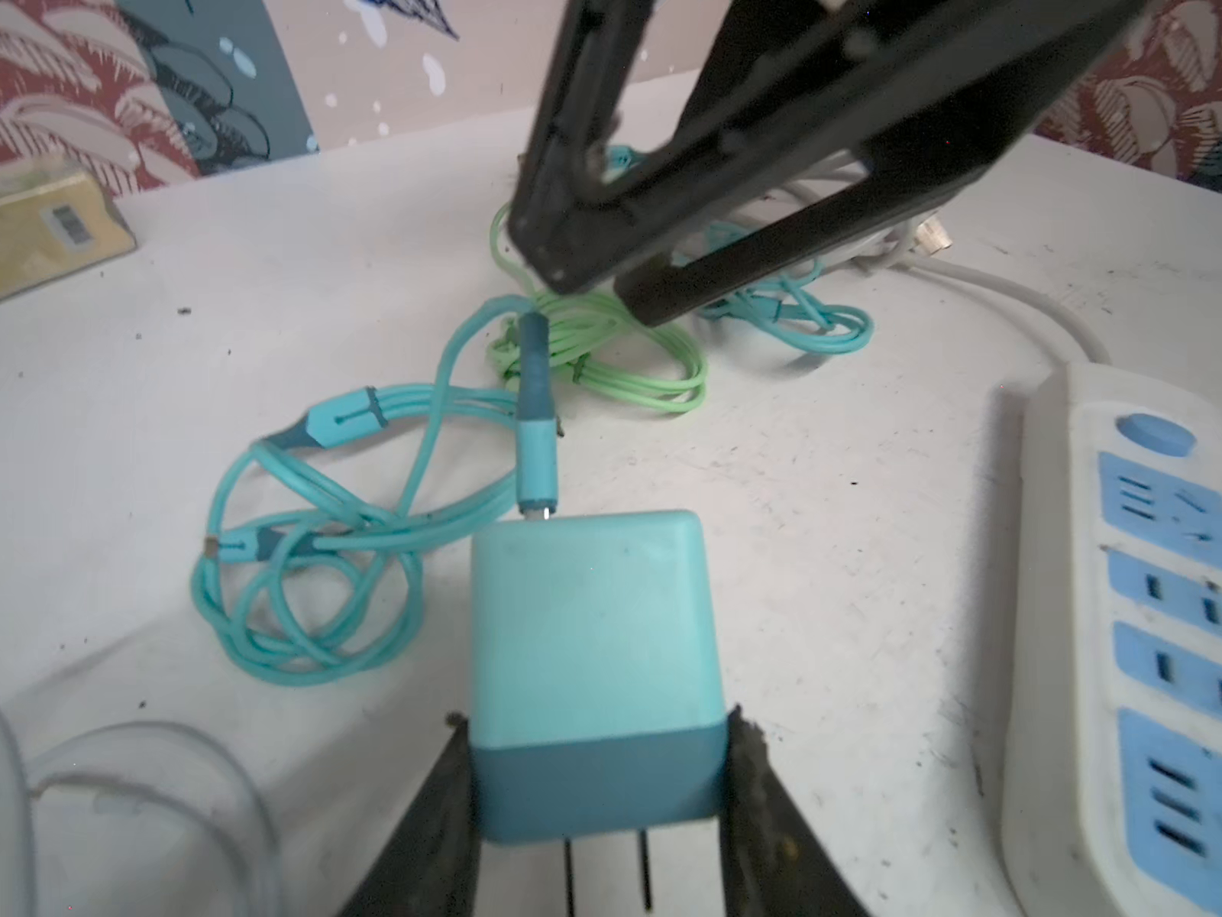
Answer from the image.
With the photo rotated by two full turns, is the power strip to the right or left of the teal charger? Right
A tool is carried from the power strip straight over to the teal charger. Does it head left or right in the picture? Left
